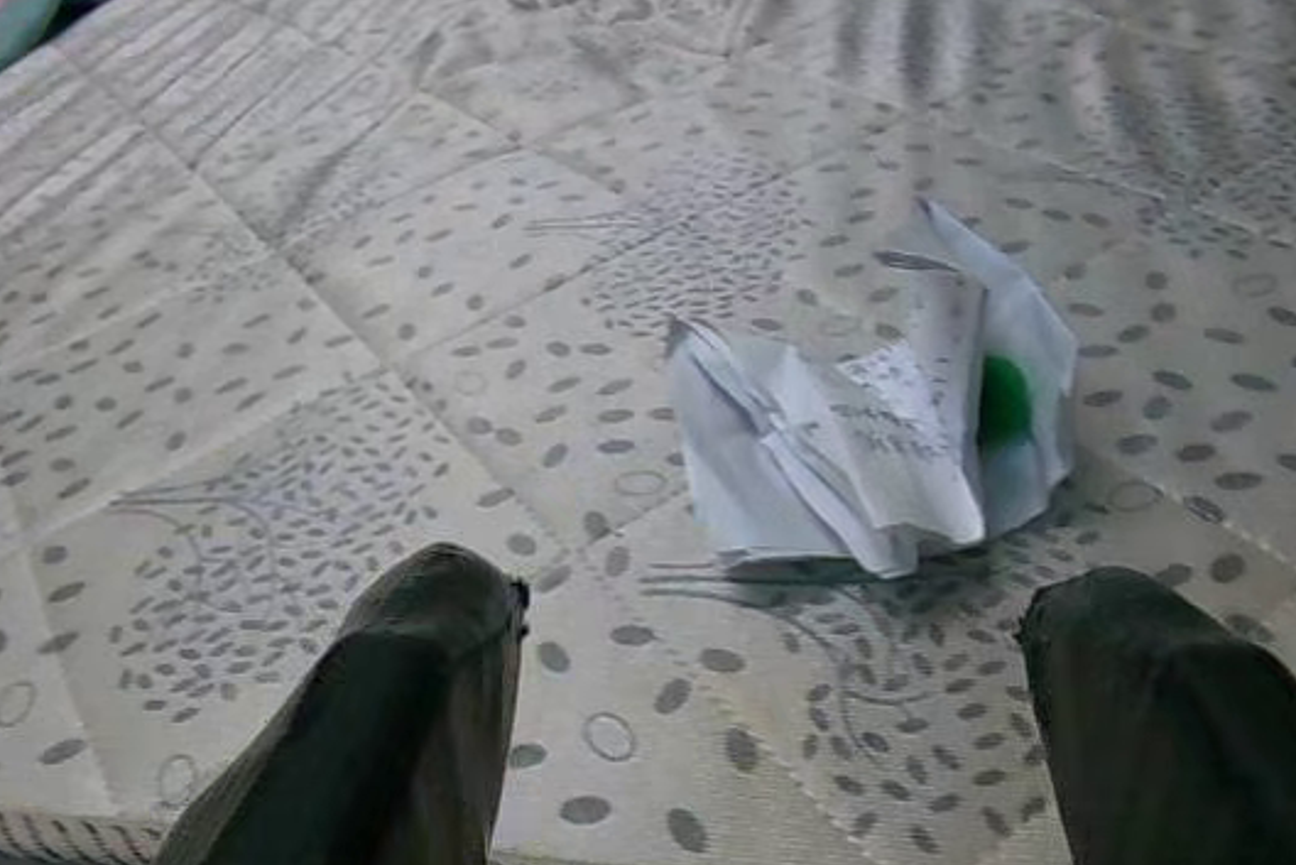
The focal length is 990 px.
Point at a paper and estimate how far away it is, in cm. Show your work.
Location: (853, 457)
Edges: (695, 500), (1057, 319)
Size in pixels = sqrt((1057 - 695)**2 + (500 - 319)**2) = 405 px
True size ~ 8.3 cm
Depth = focal length * true size / size in pixels = 990 * 8.3 / 405 = 20.3 cm
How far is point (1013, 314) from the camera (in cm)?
21.1
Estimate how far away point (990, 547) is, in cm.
19.8
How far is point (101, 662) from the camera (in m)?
0.211
